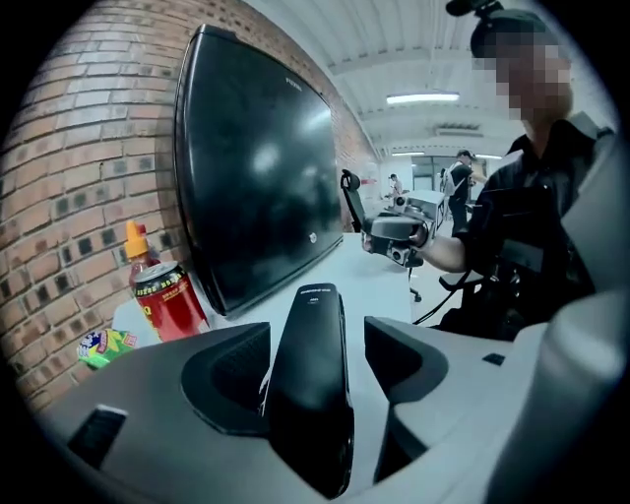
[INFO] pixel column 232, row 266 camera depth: 181 mm
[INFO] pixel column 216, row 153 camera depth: 141 mm
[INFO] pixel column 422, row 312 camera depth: 1096 mm
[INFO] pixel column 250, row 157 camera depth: 181 mm
